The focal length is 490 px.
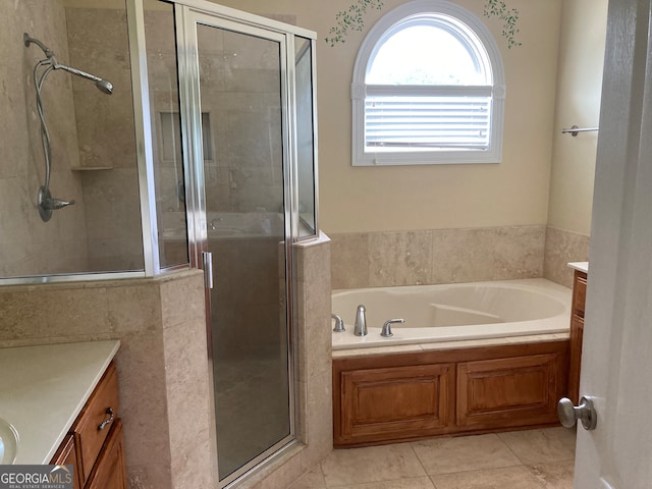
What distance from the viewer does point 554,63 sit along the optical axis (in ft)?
11.3

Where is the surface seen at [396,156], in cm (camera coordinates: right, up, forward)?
(49, 61, 337)

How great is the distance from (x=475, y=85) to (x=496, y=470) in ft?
8.05

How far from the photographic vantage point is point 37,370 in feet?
4.55

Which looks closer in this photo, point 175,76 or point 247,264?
point 175,76

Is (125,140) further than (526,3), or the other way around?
(526,3)

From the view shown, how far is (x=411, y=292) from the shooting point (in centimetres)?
342

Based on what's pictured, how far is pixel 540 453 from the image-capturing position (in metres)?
2.45

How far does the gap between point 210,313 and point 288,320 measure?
16.6 inches

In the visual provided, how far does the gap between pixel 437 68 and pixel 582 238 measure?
4.97 ft

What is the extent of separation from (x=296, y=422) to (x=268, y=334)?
0.45 m

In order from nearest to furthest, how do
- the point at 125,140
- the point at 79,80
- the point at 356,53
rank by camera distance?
the point at 125,140 → the point at 79,80 → the point at 356,53

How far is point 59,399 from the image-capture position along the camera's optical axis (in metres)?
1.21

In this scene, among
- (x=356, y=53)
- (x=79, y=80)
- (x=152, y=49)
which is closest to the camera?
(x=152, y=49)

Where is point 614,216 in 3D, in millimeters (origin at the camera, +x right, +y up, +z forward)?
(490, 47, 824)

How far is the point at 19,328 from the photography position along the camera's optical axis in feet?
5.05

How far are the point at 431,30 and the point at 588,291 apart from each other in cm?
294

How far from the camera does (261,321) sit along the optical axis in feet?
7.38

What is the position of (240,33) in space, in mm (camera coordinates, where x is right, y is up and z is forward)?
(-340, 844, 1939)

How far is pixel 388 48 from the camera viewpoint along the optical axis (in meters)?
3.34

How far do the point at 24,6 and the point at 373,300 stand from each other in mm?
2522

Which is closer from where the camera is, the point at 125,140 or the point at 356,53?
the point at 125,140

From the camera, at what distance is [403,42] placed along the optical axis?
3.36m
